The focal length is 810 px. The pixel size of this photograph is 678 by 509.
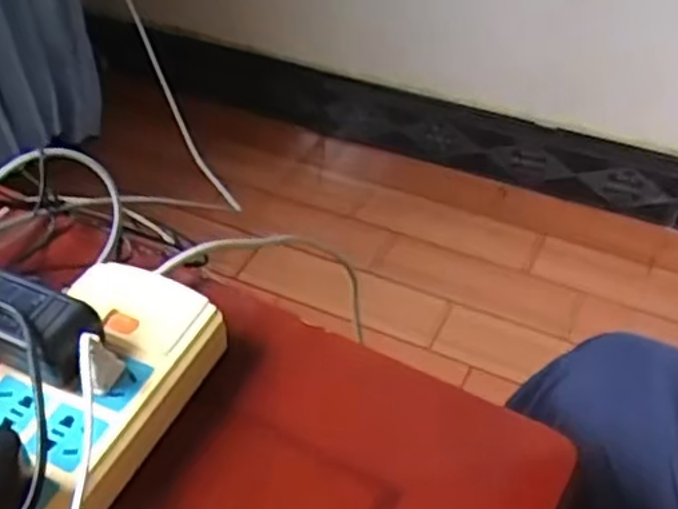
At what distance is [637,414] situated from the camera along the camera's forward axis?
0.580 m

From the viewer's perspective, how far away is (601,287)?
1268mm

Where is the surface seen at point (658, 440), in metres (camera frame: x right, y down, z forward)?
(0.220, 0.129, 0.575)

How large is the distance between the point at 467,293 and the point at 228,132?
0.557 m

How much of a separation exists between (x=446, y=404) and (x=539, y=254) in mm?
880

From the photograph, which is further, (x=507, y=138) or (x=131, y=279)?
(x=507, y=138)

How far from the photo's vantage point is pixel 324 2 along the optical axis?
122.1cm

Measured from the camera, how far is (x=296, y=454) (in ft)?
1.506

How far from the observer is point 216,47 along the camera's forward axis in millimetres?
1449

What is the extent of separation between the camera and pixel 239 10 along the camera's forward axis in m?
1.323

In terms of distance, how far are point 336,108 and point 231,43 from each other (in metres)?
0.220

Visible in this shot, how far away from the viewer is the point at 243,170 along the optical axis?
142.6 cm

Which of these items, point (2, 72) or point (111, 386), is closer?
point (111, 386)

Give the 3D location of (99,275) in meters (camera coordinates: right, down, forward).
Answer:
(-0.153, 0.013, 0.505)

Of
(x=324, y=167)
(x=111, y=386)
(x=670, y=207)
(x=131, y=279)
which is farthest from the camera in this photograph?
(x=324, y=167)

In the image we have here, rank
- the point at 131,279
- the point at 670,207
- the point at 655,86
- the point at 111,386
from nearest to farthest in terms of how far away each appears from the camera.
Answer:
the point at 111,386 < the point at 131,279 < the point at 655,86 < the point at 670,207

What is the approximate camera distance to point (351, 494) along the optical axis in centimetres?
43.9

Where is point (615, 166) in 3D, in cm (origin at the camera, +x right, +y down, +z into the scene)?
(43.2, -13.6, 133.5)

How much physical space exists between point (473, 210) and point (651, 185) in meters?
0.274

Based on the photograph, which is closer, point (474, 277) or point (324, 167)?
point (474, 277)

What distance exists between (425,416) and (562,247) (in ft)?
3.015

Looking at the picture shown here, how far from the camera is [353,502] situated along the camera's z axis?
1.433 ft

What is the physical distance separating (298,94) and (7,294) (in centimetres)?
107.7
